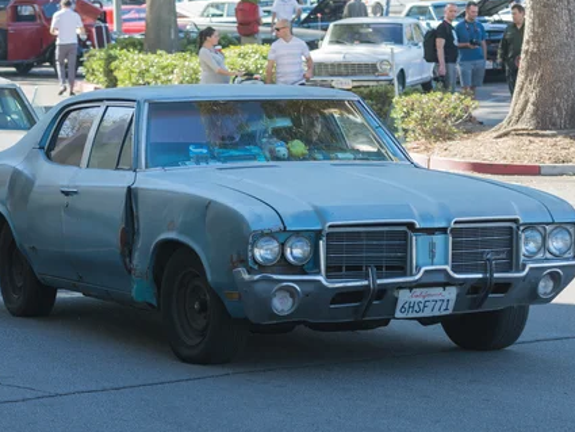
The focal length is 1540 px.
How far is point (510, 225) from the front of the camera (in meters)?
8.12

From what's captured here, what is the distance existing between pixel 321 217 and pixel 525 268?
48.4 inches

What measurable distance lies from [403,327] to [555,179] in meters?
9.53

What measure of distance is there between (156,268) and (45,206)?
4.44 feet

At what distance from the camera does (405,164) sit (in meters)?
9.26

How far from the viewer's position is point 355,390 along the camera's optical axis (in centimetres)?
773

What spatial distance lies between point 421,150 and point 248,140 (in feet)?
41.1

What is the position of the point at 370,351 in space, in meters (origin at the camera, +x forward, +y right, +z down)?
(8.91, 0.48, 0.78)

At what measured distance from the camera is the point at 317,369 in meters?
8.33

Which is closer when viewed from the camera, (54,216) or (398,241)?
(398,241)

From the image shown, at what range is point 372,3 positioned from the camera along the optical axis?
50.2m

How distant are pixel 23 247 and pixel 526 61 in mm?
12105

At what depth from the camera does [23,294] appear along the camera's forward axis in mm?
10122

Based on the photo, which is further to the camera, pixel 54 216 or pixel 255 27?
pixel 255 27

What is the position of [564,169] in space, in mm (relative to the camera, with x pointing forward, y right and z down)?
(19286, 3474, -576)

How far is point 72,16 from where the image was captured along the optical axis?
3153 cm

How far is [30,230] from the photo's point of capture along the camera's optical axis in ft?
31.9

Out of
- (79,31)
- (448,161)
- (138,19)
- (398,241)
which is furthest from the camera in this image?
(138,19)

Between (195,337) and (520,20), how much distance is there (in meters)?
16.5

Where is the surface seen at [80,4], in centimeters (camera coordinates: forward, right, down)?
(3968, -531, -542)

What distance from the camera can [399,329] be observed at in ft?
31.8

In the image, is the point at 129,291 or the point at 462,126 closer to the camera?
the point at 129,291

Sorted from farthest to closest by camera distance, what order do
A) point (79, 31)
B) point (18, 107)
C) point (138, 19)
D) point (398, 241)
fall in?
point (138, 19) → point (79, 31) → point (18, 107) → point (398, 241)
